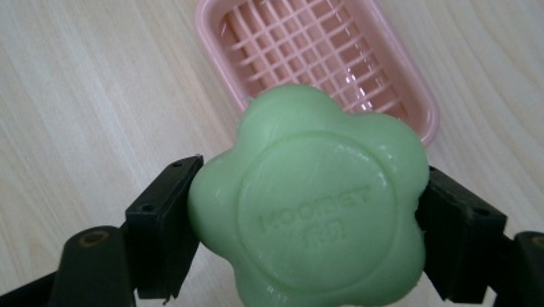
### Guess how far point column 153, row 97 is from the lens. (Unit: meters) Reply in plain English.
Point column 153, row 97 sits 0.174 metres from the camera.

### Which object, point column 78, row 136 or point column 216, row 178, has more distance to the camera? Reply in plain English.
Seen from the camera, of point column 78, row 136 and point column 216, row 178 the further one is point column 78, row 136.

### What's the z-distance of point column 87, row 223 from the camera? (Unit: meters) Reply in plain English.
The distance from the camera to point column 87, row 223 is 0.171 metres.

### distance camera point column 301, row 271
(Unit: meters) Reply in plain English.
Point column 301, row 271 lies at roughly 0.068 metres from the camera.

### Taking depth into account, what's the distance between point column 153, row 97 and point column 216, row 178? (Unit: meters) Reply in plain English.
The distance of point column 153, row 97 from point column 216, row 178 is about 0.124 metres.

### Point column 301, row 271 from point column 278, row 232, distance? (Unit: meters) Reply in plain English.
Taking depth into account, point column 301, row 271 and point column 278, row 232 are 0.010 metres apart.

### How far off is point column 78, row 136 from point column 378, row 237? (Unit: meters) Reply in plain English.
The distance of point column 378, row 237 from point column 78, row 136 is about 0.176 metres.

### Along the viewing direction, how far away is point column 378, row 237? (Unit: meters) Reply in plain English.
From the viewpoint of this photo, point column 378, row 237 is 0.068 metres away.

